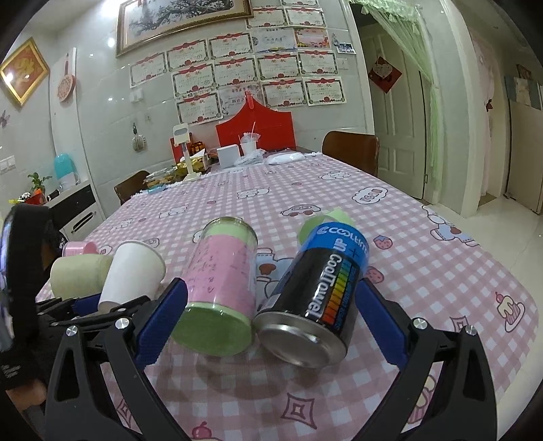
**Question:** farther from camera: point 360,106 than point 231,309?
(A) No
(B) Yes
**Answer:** B

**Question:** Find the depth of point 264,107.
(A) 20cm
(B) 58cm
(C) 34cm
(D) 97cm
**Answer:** D

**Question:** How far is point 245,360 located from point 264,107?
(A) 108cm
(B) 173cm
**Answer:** A

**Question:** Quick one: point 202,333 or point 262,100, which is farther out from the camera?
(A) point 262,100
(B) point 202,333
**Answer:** A

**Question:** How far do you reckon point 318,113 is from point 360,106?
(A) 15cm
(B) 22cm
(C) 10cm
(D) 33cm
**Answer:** D

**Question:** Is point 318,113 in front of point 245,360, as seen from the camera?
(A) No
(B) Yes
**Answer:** A

